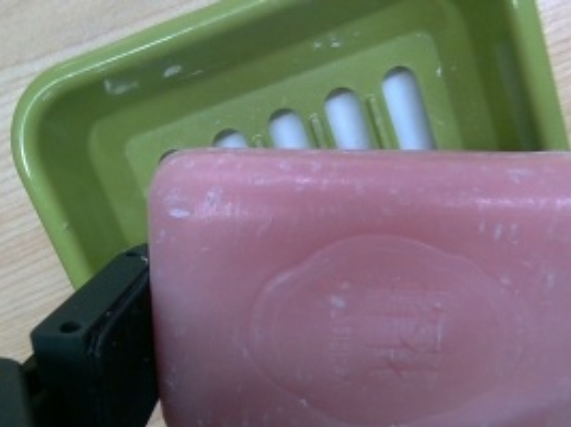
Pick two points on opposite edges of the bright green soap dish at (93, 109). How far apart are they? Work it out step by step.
Physical size ≈ 12.4 cm
Edges: (22, 180), (542, 32)
Size in the image = sqrt((542 - 22)^2 + (180 - 32)^2) = 541 px
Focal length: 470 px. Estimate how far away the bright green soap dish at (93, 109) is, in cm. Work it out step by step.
Distance = focal length * physical size / size in the image = 470 * 12.4 / 541 = 10.8 cm
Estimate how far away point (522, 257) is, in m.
0.067
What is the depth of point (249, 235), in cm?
6.8
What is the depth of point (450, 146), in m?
0.132
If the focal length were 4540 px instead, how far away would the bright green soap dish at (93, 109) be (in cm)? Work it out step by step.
Distance = focal length * physical size / size in the image = 4540 * 12.4 / 541 = 104.1 cm
